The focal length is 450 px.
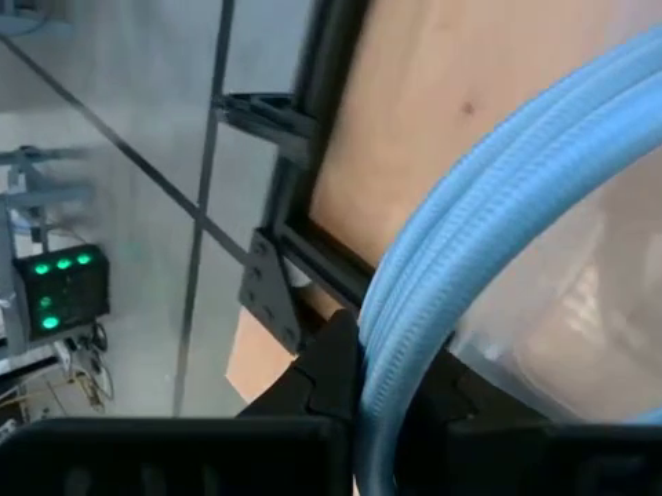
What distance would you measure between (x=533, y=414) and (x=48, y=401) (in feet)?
17.721

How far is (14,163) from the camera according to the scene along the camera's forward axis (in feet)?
9.160

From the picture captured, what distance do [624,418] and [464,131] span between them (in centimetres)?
13.6

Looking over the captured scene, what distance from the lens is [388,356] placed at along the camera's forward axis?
0.226 ft

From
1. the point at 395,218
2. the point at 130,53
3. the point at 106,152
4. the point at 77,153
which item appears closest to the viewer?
the point at 395,218

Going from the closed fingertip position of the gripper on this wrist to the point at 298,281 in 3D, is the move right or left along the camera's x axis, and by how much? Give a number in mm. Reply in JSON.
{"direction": "left", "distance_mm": 28}

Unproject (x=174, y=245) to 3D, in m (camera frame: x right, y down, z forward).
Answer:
(-0.772, -0.010, 2.181)

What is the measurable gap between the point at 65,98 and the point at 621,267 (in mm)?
3202

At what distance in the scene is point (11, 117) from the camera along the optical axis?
11.278 ft

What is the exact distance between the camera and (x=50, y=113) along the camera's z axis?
2.908 meters

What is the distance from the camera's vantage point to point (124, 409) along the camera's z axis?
3250 mm

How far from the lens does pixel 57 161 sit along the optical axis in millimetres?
3032

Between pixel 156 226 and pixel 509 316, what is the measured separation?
2.291 m

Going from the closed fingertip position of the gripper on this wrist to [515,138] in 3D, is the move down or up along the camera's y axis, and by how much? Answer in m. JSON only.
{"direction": "up", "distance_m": 0.036}

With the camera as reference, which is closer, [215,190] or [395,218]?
[395,218]

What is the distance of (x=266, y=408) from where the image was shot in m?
0.061

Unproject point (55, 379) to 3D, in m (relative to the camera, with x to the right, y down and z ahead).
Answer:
(-2.560, 1.225, 4.047)

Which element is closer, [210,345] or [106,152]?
[210,345]

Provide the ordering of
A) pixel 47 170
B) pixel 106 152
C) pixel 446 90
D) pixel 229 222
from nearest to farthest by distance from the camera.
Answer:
pixel 446 90, pixel 229 222, pixel 106 152, pixel 47 170

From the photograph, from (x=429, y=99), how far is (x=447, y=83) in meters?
0.011

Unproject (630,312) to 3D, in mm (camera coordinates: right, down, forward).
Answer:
(114, 24, 170)

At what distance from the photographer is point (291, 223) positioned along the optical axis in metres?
0.268

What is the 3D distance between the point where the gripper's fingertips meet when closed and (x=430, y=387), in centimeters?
4.2

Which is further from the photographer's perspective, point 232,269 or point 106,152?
point 106,152

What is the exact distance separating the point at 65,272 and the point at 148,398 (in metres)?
0.968

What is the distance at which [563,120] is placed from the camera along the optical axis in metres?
0.062

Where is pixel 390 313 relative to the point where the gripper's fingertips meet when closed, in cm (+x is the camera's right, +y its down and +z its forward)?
(0.2, -0.9, -3.6)
